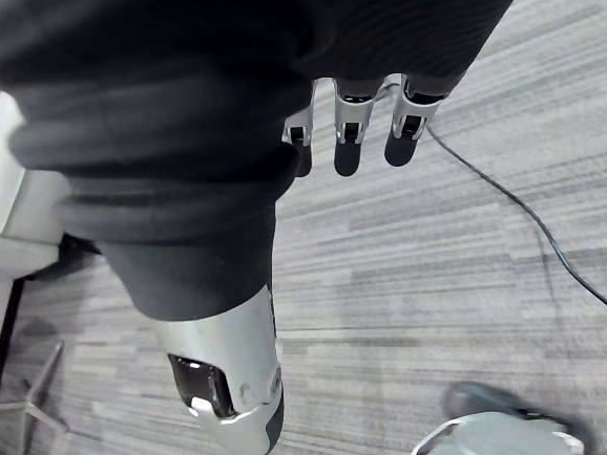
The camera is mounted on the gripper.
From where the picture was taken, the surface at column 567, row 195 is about 56.1 centimetres away.
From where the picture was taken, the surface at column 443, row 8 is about 6.9 centimetres away.
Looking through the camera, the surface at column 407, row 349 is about 61.6 centimetres away.
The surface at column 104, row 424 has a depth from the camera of 101.4 centimetres.
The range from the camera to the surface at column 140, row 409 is 95.0 centimetres.
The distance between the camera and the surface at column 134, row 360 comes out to 103.6 centimetres.
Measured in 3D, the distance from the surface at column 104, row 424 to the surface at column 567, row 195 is 139.2 centimetres.
